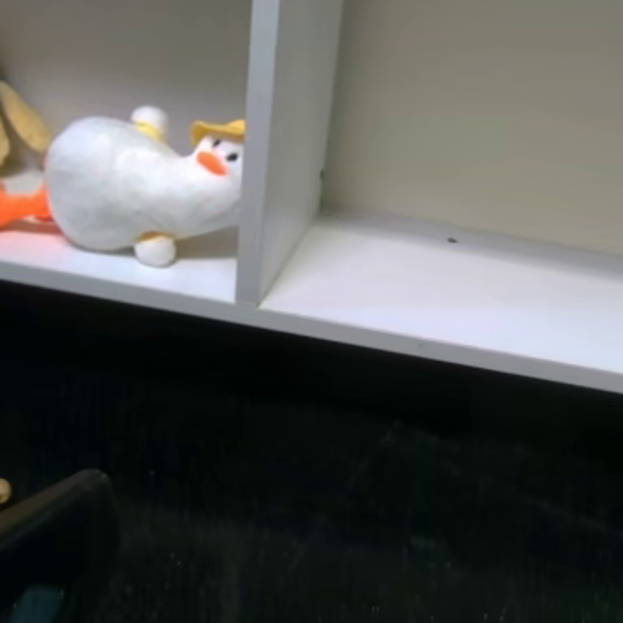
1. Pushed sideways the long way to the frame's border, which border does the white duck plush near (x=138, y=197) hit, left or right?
Right
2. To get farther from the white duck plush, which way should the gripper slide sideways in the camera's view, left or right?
Right
